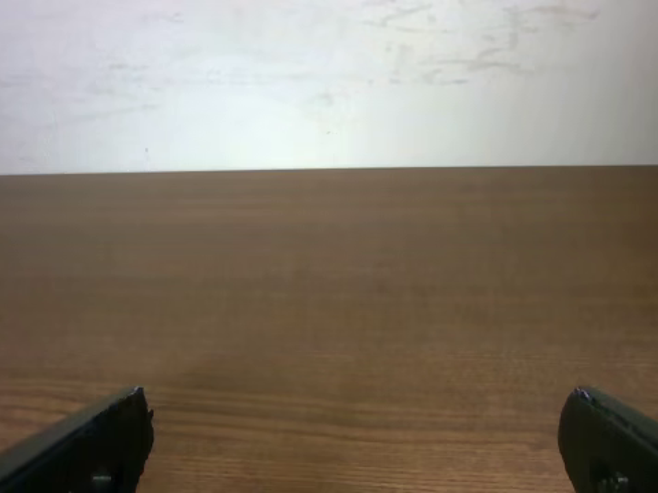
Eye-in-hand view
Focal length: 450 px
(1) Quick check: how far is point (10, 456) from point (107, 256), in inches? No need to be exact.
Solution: 18 in
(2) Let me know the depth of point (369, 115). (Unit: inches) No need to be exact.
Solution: 23 in
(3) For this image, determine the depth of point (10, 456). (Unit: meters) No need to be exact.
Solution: 0.07 m
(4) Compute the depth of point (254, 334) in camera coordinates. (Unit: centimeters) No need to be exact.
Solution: 36 cm
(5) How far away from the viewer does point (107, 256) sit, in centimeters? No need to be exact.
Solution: 48 cm
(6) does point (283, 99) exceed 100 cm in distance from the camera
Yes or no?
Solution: no
